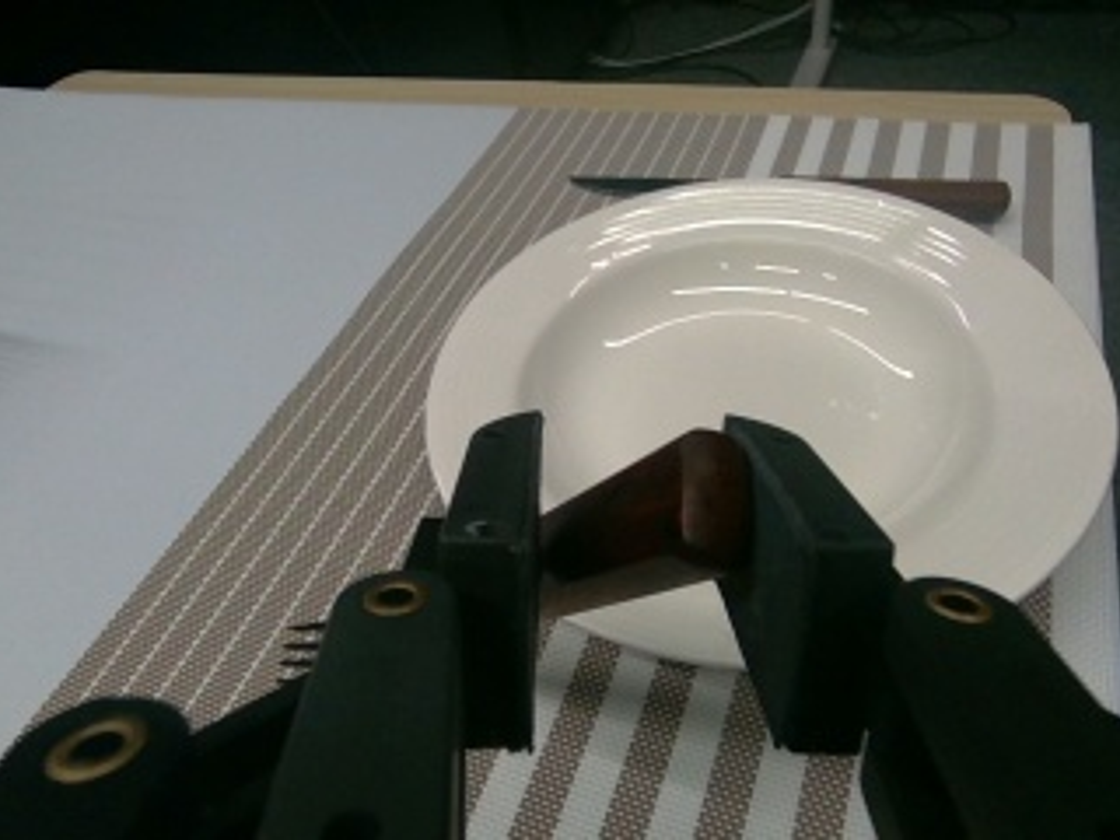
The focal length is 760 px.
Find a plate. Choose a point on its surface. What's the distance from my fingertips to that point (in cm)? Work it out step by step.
Where the fingertips would meet: at (615, 464), depth ≈ 11.2 cm
Plate: at (862, 351), depth ≈ 28.0 cm
Ahead = object depth − fingertip depth = 28.0 − 11.2 = 16.8 cm
Right of the fingertips ≈ 10.4 cm
Down from the fingertips ≈ -3.2 cm
Distance = √(ahead² + right² + down²) = √(16.8² + 10.4² + (-3.2)²) = 20.0 cm
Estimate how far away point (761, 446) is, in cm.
9.1
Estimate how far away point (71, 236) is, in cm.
45.1
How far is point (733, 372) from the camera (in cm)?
28.6
